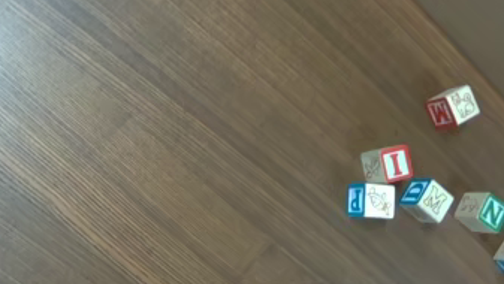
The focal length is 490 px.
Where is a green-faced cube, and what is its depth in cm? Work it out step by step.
Position in the image: (482, 211)
Edges: (472, 231), (491, 193)
Size in pixels = √((491 - 472)² + (231 - 193)²) = 42 px
Real size ≈ 4.3 cm
Depth = focal length × real size / size in pixels = 490 × 4.3 / 42 = 50.2 cm
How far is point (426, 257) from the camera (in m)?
0.475
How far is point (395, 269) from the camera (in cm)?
46.5
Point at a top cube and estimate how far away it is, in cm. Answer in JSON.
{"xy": [452, 106], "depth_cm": 45.9}
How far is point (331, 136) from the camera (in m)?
0.457
